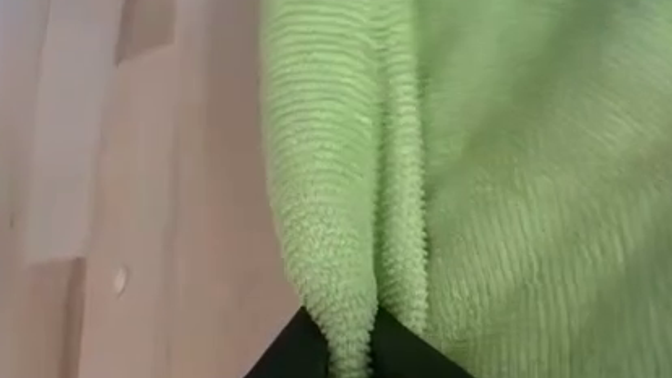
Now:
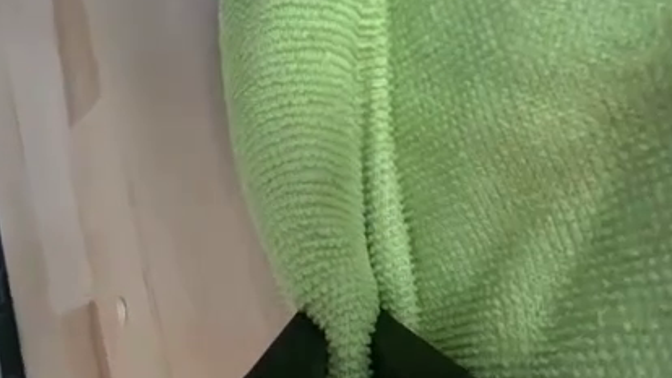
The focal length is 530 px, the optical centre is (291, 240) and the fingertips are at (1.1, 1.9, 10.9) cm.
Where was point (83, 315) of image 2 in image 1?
[64, 271]
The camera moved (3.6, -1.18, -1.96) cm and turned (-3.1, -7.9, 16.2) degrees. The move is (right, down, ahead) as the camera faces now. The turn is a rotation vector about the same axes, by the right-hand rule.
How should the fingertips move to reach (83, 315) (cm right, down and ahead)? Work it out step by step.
Same point in image 1: (64, 271)
Lens distortion: small
Corrected for the turn = (64, 271) rotated by (3.1, 7.9, -16.2) degrees = (159, 291)
Disparity in x = 159 - 83 = 76 px
Pixels from centre = 159 - 291 = -132 px
Depth = (focal length × move right - pixels from centre × move ahead) / disparity = (530 × 3.6 - (-132) × (-1.96)) / 76 = (1908 - 258.72) / 76 = 1649.28 / 76 = 21.7 cm
Right of the camera = (x - centre x) × depth / focal length = (83 - 291) × 21.7 / 530 = -8.5 cm
Down from the camera = (y - centre y) × depth / focal length = (315 - 240) × 21.7 / 530 = 3.1 cm
From the fingertips = (right, down, depth) - fingertips = (-8.5, 3.1, 21.7) - (1.1, 1.9, 10.9) = (-9.6, 1.2, 10.8) cm
If I closed now, would that point be between the fingertips? no
